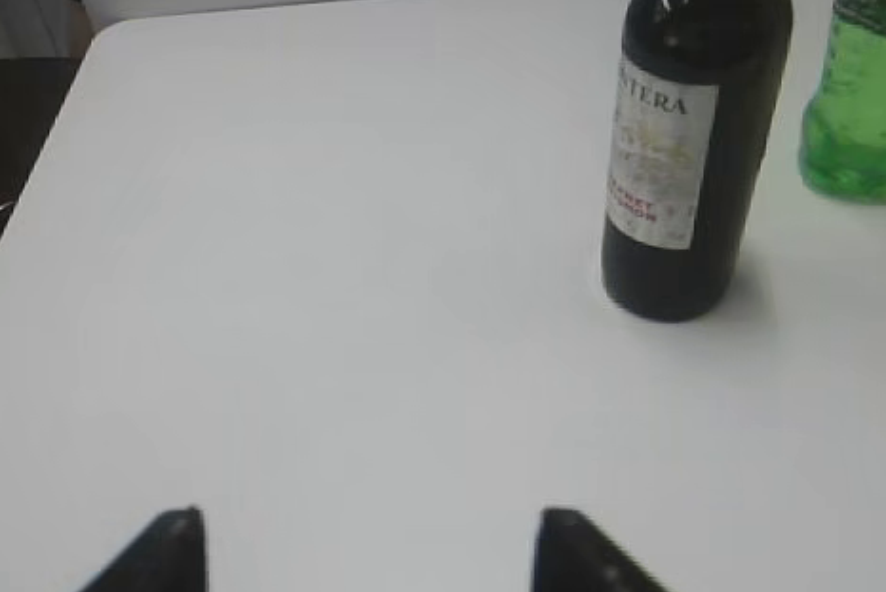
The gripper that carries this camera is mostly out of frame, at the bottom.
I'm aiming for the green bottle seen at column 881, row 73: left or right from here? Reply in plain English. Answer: Right!
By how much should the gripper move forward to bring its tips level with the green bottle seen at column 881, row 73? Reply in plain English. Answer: The green bottle seen at column 881, row 73: 14.2 in.
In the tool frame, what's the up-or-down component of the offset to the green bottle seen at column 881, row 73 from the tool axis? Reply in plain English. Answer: Nudge it 1.2 in up.
